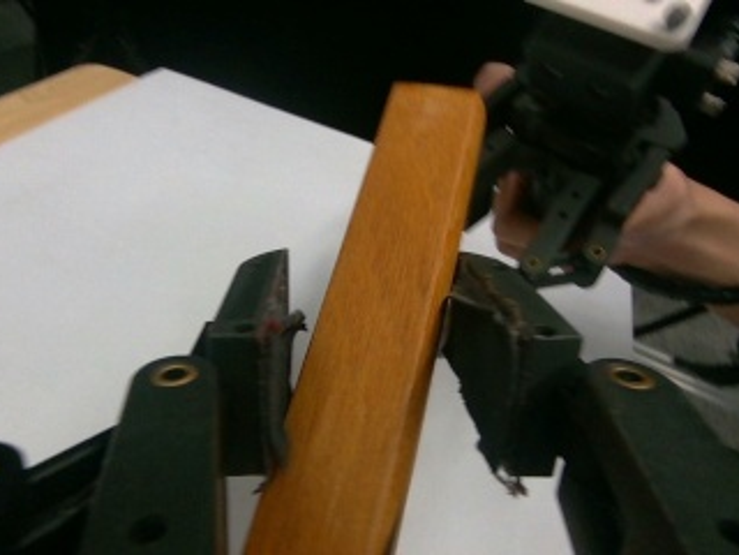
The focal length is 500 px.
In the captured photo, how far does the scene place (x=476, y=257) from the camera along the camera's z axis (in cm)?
10.7

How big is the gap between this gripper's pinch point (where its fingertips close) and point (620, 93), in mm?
126

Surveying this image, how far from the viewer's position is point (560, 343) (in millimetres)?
76

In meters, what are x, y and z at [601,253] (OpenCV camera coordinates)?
(0.086, -0.009, 0.194)

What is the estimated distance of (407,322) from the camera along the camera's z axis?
9.2 cm

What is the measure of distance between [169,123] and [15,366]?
0.921 feet

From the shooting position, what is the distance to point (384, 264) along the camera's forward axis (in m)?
0.098

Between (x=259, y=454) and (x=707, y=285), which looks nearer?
(x=259, y=454)

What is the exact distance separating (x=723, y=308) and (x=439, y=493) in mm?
197

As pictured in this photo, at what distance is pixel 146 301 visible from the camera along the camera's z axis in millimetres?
299

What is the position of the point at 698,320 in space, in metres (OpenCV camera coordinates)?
(0.928, 0.122, 1.500)

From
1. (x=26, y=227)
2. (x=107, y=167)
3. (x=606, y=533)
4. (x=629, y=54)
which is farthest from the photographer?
(x=107, y=167)

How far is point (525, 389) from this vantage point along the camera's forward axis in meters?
0.077

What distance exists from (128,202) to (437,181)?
0.323m

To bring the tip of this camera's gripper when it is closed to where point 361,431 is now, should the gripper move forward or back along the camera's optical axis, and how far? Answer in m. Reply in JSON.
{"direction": "back", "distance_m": 0.030}

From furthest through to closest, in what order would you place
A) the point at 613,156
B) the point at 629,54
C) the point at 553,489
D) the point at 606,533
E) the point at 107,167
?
the point at 107,167 → the point at 553,489 → the point at 613,156 → the point at 629,54 → the point at 606,533

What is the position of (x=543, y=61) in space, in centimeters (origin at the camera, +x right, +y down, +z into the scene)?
(6.2, -7.7, 18.4)

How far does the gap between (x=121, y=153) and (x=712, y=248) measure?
0.420m

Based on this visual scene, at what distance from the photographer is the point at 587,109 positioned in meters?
0.196

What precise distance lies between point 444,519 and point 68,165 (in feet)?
1.208

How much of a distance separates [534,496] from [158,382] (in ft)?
0.832

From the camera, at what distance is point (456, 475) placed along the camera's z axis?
10.54 inches

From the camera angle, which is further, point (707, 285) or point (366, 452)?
point (707, 285)

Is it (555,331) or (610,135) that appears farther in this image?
(610,135)

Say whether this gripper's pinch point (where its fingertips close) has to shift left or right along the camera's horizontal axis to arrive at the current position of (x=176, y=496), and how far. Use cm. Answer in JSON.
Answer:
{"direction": "left", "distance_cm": 1.9}

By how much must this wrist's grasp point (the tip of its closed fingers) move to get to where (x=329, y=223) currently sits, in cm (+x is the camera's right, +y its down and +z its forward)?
(-3.3, -5.1, 28.6)

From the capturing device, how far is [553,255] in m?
0.192
